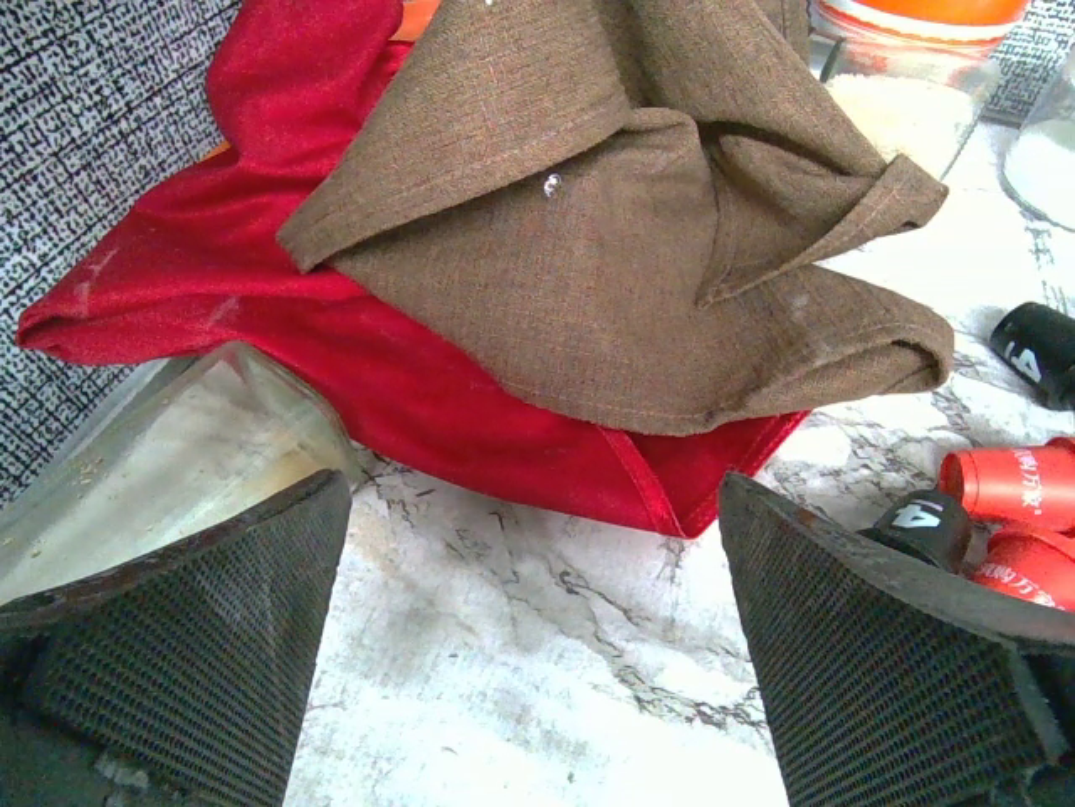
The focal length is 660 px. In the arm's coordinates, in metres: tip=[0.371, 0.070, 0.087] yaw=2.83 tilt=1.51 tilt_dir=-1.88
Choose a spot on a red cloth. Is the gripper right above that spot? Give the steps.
Red cloth: pixel (192, 276)
Spot straight below the gripper: (510, 609)
Gap right in the picture ≈ -0.124 m
Gap up in the picture ≈ 0.112 m
Picture right, in the arm's axes = (cos(yaw), sin(yaw)) = (cos(2.83), sin(2.83)) = (-0.952, 0.307)
Picture up, in the arm's axes = (-sin(yaw), cos(yaw)) = (-0.307, -0.952)
Move = gap right * picture right + gap up * picture up = -0.124 * (-0.952, 0.307) + 0.112 * (-0.307, -0.952) = (0.084, -0.145) m
Target = tip + move = (0.371, 0.070) + (0.084, -0.145) = (0.455, -0.075) m
Length of the move = sqrt(0.084^2 + (-0.145)^2) = 0.168 m
Lined up (within 0.02 m)? 0.168 >= 0.02, so no
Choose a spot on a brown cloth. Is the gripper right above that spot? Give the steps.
Brown cloth: pixel (598, 189)
Spot straight below the gripper: (510, 609)
Gap right in the picture ≈ 0.029 m
Gap up in the picture ≈ 0.132 m
Picture right, in the arm's axes = (cos(yaw), sin(yaw)) = (cos(2.83), sin(2.83)) = (-0.952, 0.307)
Picture up, in the arm's axes = (-sin(yaw), cos(yaw)) = (-0.307, -0.952)
Move = gap right * picture right + gap up * picture up = 0.029 * (-0.952, 0.307) + 0.132 * (-0.307, -0.952) = (-0.068, -0.117) m
Target = tip + move = (0.371, 0.070) + (-0.068, -0.117) = (0.303, -0.047) m
Length of the move = sqrt((-0.068)^2 + (-0.117)^2) = 0.135 m
Lined up (within 0.02 m)? 0.135 >= 0.02, so no
